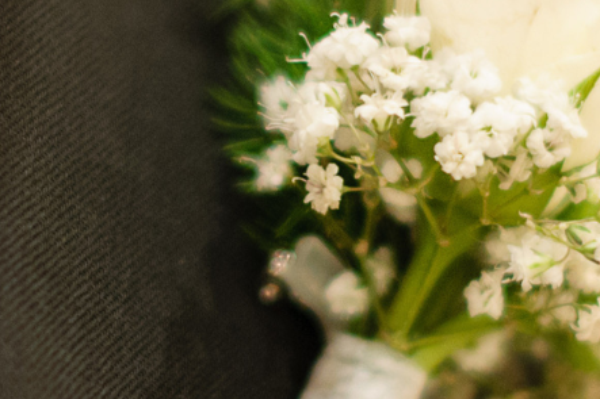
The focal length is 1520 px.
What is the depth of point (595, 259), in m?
0.160
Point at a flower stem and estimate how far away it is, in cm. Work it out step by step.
Location: (424, 276)
Endpoints: (389, 337), (463, 227)
Apparent span = √((463 − 389)² + (337 − 227)²) = 133 px
Real span ≈ 1.5 cm
Depth = focal length × real span ÷ apparent span = 1520 × 1.5 ÷ 133 = 17.1 cm
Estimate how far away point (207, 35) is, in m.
0.199
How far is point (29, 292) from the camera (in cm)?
17.0
